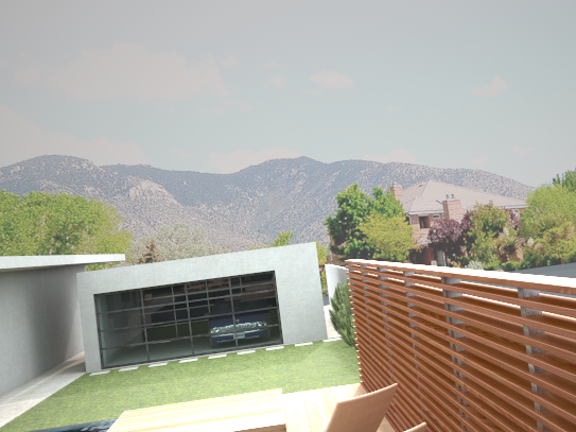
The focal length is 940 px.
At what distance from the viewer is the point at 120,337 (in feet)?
89.0

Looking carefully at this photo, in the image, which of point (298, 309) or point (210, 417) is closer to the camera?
point (210, 417)

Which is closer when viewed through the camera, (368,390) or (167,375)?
(368,390)

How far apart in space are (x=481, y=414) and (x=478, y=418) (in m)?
0.12

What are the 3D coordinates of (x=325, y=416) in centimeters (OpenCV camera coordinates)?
(45, 235, 1122)

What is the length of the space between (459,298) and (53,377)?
2258 centimetres

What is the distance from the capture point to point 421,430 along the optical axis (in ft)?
19.4

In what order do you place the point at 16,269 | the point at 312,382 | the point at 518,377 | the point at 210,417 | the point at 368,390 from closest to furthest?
the point at 518,377, the point at 210,417, the point at 368,390, the point at 312,382, the point at 16,269

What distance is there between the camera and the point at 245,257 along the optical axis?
89.0 feet

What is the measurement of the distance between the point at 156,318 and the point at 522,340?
23.5 meters

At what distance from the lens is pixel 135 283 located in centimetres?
2705

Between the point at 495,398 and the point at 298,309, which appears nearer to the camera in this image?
the point at 495,398

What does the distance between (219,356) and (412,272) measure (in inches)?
746

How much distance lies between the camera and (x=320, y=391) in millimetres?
13186

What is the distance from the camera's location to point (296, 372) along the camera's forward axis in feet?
67.4

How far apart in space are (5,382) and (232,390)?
26.4 feet

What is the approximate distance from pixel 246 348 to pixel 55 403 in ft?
24.1

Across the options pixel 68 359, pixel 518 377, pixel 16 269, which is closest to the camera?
pixel 518 377

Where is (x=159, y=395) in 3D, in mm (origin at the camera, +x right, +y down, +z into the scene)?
(-2623, 3677, 19852)

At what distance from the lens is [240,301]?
27248 millimetres

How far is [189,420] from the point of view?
10.8 m

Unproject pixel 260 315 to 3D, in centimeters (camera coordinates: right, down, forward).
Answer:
(-77, 284, 2725)

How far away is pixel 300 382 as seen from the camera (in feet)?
61.6
